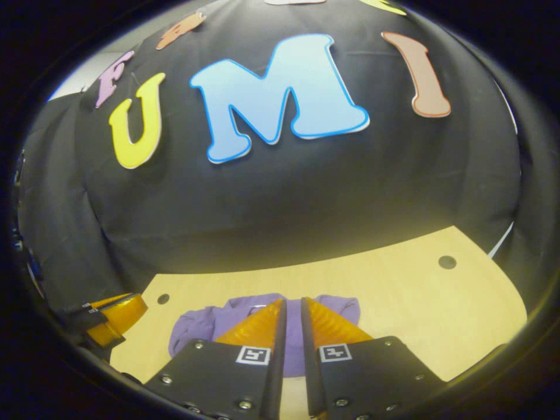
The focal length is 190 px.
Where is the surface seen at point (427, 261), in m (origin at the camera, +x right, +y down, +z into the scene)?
(0.381, 0.138, 0.373)

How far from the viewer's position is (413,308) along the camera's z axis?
262 millimetres

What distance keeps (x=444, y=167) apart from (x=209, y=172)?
0.592 m

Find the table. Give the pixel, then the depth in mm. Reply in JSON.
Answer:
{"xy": [419, 291], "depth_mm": 299}

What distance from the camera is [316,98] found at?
30.9 cm

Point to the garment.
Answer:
(197, 326)

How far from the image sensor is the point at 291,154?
378 millimetres

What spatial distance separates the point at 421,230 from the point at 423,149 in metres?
0.264

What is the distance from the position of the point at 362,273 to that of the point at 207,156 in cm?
48.7

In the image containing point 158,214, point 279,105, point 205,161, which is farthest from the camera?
point 158,214

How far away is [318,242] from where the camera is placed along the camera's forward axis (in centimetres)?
48.1

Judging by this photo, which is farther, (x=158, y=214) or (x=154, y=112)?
(x=158, y=214)

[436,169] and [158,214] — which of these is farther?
[158,214]

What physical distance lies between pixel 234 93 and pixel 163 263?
27.86 inches

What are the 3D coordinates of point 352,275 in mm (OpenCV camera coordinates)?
(181, 181, 428)

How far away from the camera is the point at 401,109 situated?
30.1 cm

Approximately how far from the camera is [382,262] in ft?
1.418

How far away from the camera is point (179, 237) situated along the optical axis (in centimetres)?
54.3

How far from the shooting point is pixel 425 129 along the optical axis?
314 mm
